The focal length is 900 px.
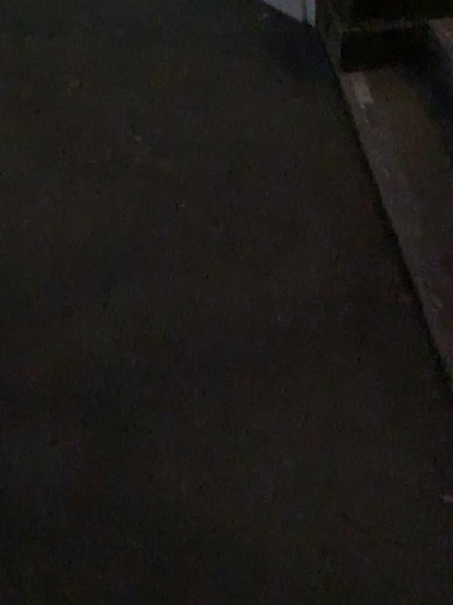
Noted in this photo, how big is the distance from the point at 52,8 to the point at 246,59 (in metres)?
1.35

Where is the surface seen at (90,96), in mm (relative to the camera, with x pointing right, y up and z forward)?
(-545, 821, 3599)

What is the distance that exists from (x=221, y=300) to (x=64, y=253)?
55 centimetres

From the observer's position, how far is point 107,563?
5.67 feet

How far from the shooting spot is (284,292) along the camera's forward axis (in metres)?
2.40

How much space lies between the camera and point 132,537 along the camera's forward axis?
178 centimetres

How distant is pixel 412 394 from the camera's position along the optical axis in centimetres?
203

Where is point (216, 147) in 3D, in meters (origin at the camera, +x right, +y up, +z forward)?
(-0.03, 0.54, 3.12)

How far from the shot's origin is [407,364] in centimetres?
211

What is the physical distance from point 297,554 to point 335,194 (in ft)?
4.51

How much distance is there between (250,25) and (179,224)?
1755 millimetres

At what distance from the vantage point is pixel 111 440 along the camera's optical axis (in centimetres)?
201

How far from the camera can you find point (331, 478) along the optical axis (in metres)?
1.85

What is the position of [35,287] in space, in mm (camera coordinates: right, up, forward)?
(-537, 41, 2523)

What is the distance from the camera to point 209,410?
81.0 inches

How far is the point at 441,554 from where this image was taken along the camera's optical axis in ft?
5.47
